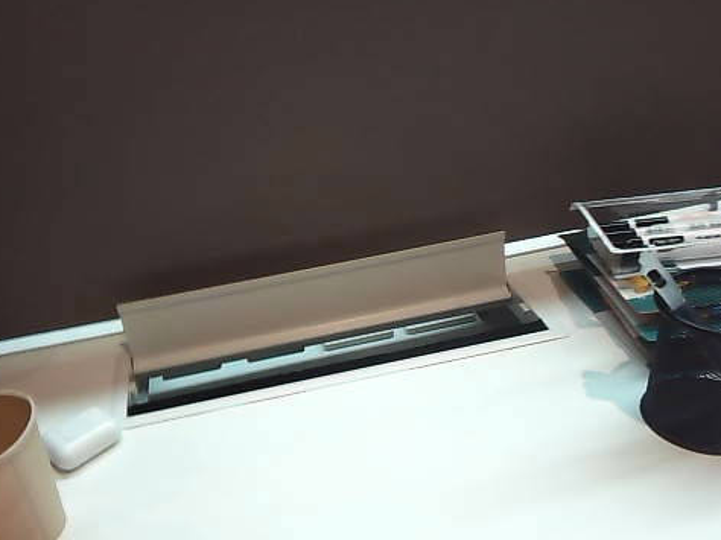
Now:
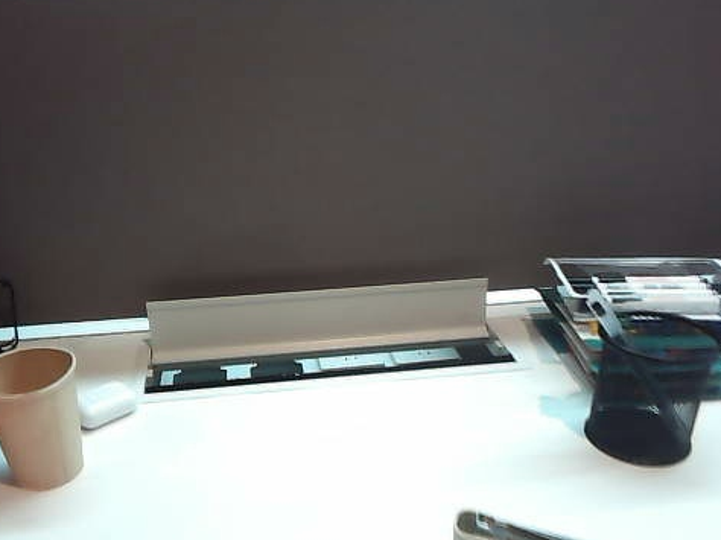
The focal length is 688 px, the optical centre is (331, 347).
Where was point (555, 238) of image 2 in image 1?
[578, 174]
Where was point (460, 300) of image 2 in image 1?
[474, 260]
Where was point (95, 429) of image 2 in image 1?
[76, 470]
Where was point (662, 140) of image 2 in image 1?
[697, 46]
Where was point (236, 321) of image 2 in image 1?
[223, 314]
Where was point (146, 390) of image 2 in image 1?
[129, 410]
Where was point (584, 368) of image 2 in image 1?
[631, 333]
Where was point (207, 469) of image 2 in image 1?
[209, 510]
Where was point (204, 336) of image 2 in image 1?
[189, 335]
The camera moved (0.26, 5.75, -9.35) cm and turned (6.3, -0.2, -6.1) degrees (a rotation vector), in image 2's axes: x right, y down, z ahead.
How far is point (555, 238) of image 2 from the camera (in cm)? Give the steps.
In image 1: (578, 174)
Lens distortion: small
Corrected for the turn = (578, 174) rotated by (-6.3, 0.2, 6.1) degrees = (589, 279)
Parallax in y = 279 - 238 = 41 px
Pixels from centre = 279 - 347 = -68 px
Depth = (focal length * move down - pixels from centre * move ahead) / parallax = (688 * 5.75 - (-68) * (-9.35)) / 41 = (3956 - 635.8) / 41 = 3320.2 / 41 = 81.0 cm
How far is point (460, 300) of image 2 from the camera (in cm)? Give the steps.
In image 1: (474, 260)
Lens distortion: small
Corrected for the turn = (474, 260) rotated by (-6.3, 0.2, 6.1) degrees = (480, 352)
Parallax in y = 352 - 300 = 52 px
Pixels from centre = 352 - 347 = 5 px
Depth = (focal length * move down - pixels from centre * move ahead) / parallax = (688 * 5.75 - 5 * (-9.35)) / 52 = (3956 - (-46.75)) / 52 = 4002.75 / 52 = 77.0 cm
